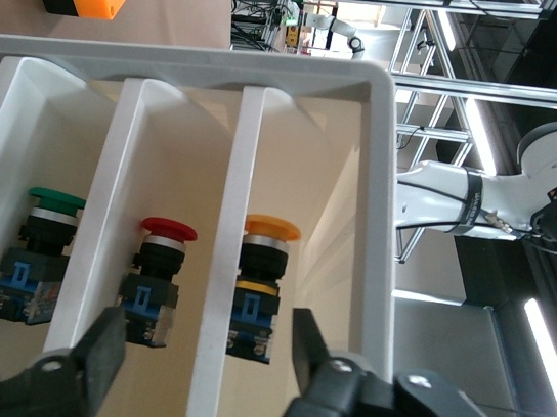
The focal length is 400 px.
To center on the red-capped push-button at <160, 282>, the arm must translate left.
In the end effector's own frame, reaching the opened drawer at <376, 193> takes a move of 7.6 centimetres right, 5.8 centimetres up and 2.3 centimetres forward.
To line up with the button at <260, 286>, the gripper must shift right.
